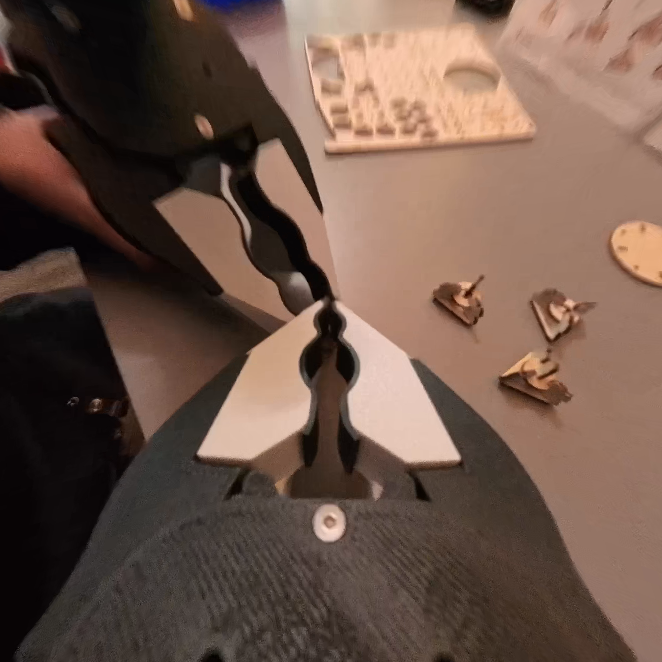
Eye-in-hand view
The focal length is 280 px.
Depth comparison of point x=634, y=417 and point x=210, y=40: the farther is point x=634, y=417.
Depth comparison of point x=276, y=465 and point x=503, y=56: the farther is point x=503, y=56.
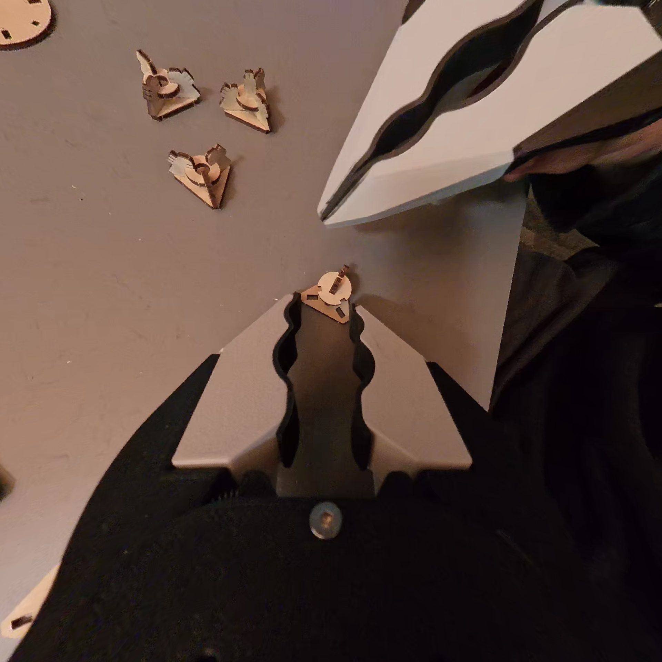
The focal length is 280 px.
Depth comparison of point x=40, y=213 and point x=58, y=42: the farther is point x=58, y=42.
